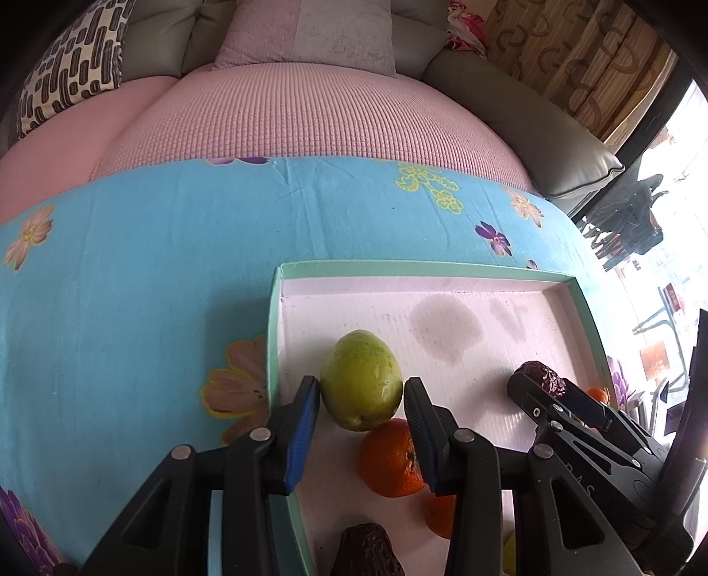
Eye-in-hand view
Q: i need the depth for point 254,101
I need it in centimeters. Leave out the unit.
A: 25.9
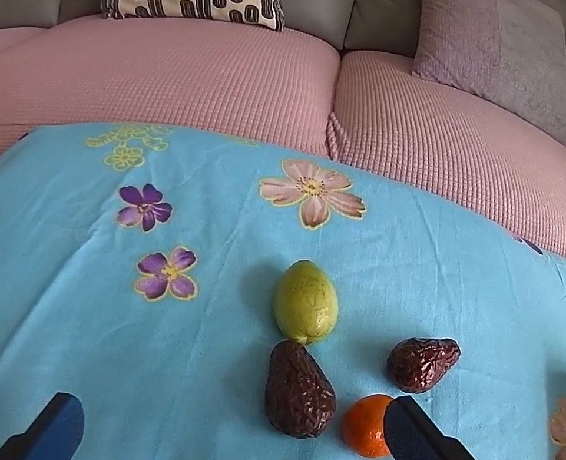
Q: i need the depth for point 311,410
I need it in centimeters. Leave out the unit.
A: 15.9
